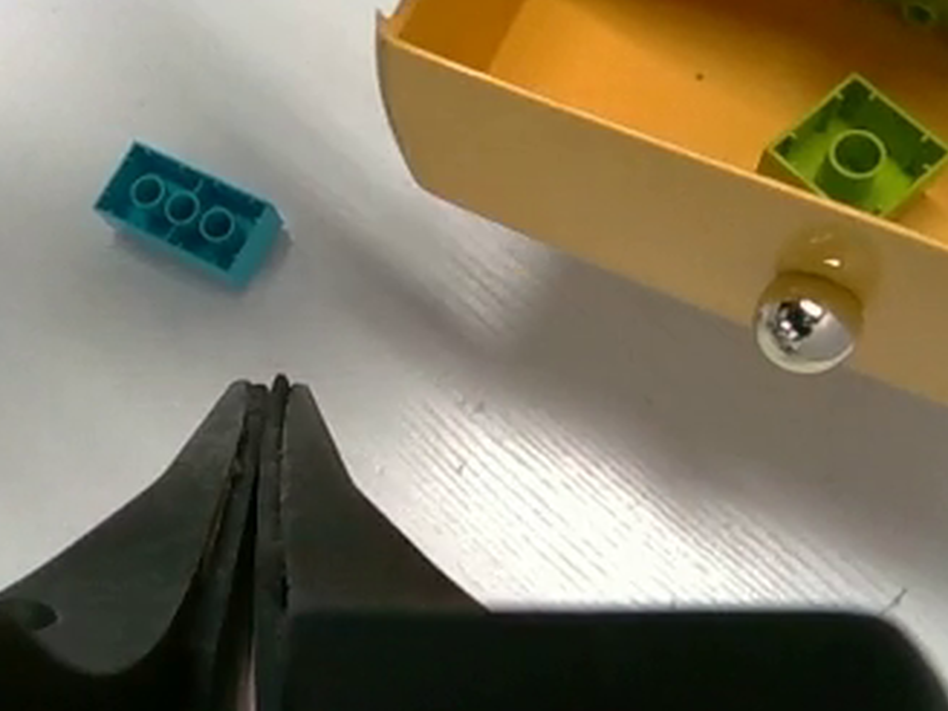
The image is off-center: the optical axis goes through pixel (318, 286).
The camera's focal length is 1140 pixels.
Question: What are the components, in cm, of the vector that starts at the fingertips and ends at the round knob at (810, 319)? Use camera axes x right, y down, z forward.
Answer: (11.3, -0.9, 9.5)

